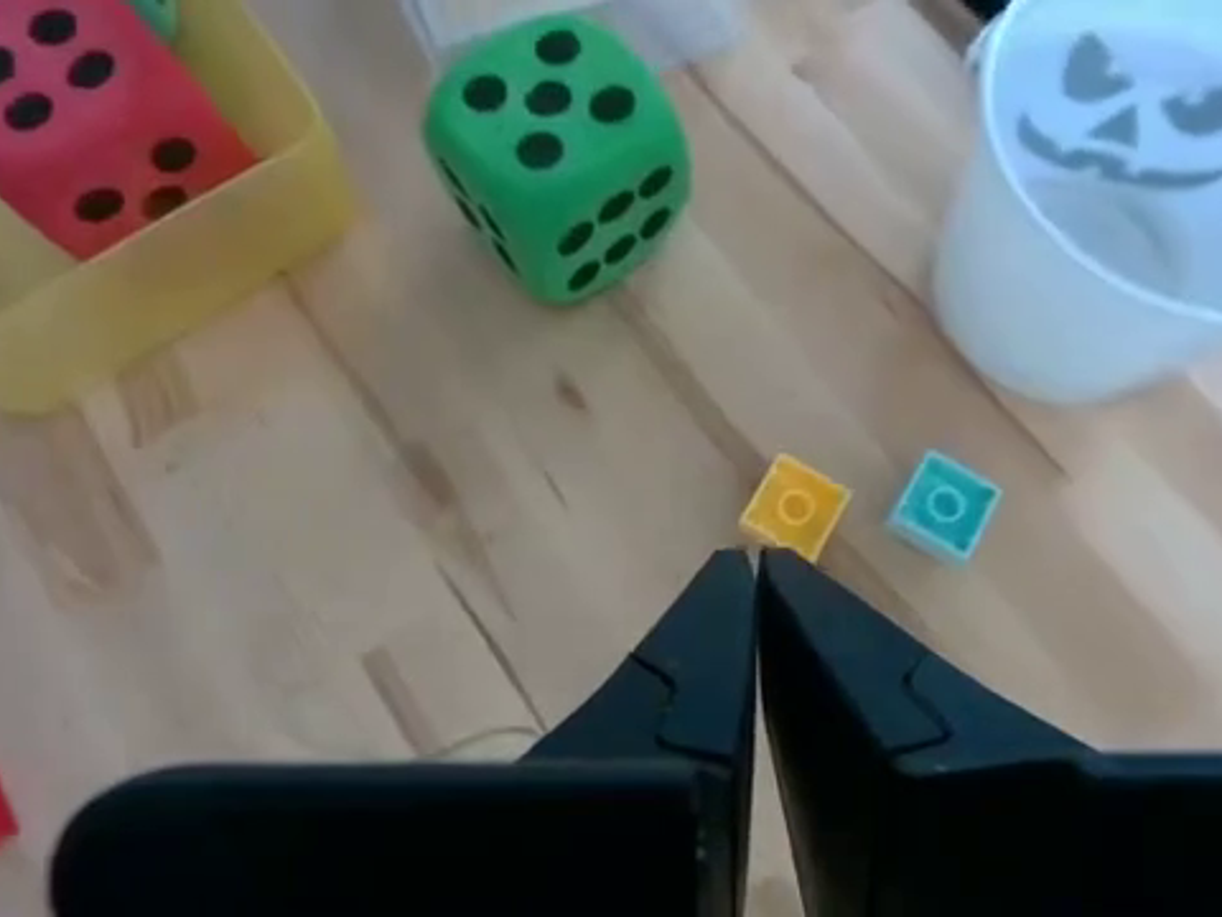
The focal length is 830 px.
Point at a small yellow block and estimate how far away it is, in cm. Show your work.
Position in the image: (795, 505)
Opposite edges: (756, 489), (832, 529)
Span in pixels = √((832 − 756)² + (529 − 489)²) = 86 px
True span ≈ 3.3 cm
Distance = focal length × true span ÷ span in pixels = 830 × 3.3 ÷ 86 = 31.8 cm
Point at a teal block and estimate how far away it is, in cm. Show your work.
Position in the image: (938, 505)
Opposite edges: (920, 549), (969, 468)
Span in pixels = √((969 − 920)² + (549 − 468)²) = 95 px
True span ≈ 3.7 cm
Distance = focal length × true span ÷ span in pixels = 830 × 3.7 ÷ 95 = 32.3 cm
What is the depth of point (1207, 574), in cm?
33.5
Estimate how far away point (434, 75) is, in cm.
40.0
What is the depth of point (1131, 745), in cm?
31.6
